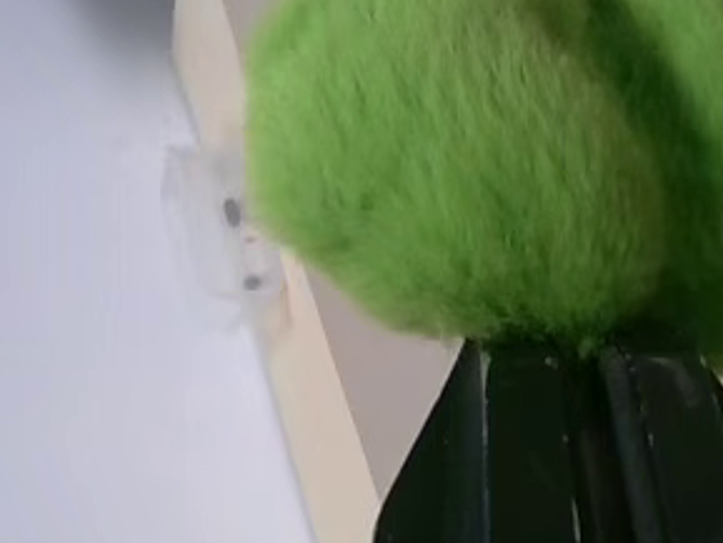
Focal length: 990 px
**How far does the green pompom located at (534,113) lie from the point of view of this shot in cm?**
8.4 centimeters.

